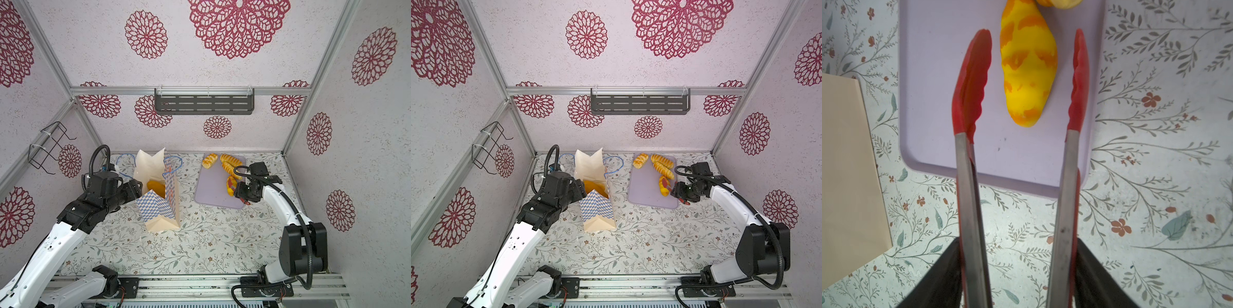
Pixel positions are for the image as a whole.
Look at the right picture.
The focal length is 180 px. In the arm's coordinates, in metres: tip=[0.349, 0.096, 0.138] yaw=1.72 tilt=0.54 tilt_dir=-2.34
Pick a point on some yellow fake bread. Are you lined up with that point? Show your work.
Yellow fake bread: at (1028, 66)
Where the gripper would land: (1051, 188)
Offset right in the image ≈ -0.017 m
Offset up in the image ≈ 0.119 m
Image right, in the arm's axes = (cos(yaw), sin(yaw)) = (cos(1.72), sin(1.72)) = (-0.149, 0.989)
Image up, in the arm's axes = (-sin(yaw), cos(yaw)) = (-0.989, -0.149)
Move = offset right * image right + offset up * image up = -0.017 * (-0.149, 0.989) + 0.119 * (-0.989, -0.149) = (-0.115, -0.035) m
Goal = tip + move = (0.349, 0.096) + (-0.115, -0.035) = (0.234, 0.061) m
Length of the move = sqrt((-0.115)^2 + (-0.035)^2) = 0.120 m
Lined up (within 0.02 m)? 0.120 >= 0.02, so no
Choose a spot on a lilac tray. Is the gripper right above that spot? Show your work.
Lilac tray: at (936, 102)
Where the gripper would land: (1051, 188)
Offset right in the image ≈ -0.163 m
Offset up in the image ≈ 0.102 m
Image right, in the arm's axes = (cos(yaw), sin(yaw)) = (cos(1.72), sin(1.72)) = (-0.149, 0.989)
Image up, in the arm's axes = (-sin(yaw), cos(yaw)) = (-0.989, -0.149)
Move = offset right * image right + offset up * image up = -0.163 * (-0.149, 0.989) + 0.102 * (-0.989, -0.149) = (-0.077, -0.176) m
Goal = tip + move = (0.349, 0.096) + (-0.077, -0.176) = (0.272, -0.080) m
Length of the move = sqrt((-0.077)^2 + (-0.176)^2) = 0.192 m
Lined up (within 0.02 m)? 0.192 >= 0.02, so no
